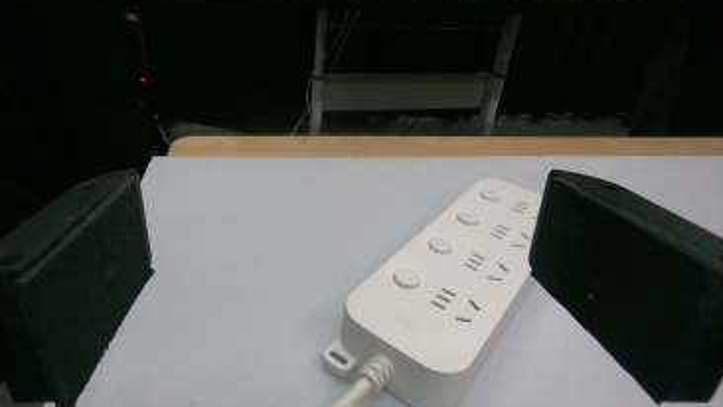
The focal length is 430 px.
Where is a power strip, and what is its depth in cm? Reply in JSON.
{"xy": [429, 311], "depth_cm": 22.4}
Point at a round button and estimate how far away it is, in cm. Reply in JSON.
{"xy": [405, 275], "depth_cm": 24.4}
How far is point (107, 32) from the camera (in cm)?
132.7
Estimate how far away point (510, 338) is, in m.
0.250
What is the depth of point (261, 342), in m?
0.240
